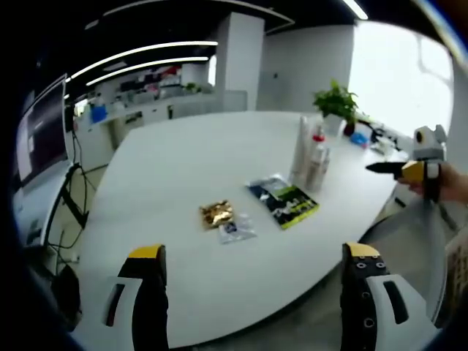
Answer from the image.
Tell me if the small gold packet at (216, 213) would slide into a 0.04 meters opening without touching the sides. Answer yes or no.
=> No
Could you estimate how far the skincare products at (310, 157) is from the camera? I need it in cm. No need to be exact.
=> Its depth is about 35 centimeters.
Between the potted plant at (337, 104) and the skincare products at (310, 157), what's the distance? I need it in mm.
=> Somewhere around 771 millimeters.
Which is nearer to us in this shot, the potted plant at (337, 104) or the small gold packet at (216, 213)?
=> Pretty sure it's the small gold packet.
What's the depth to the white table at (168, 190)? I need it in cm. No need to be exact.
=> Around 35 centimeters.
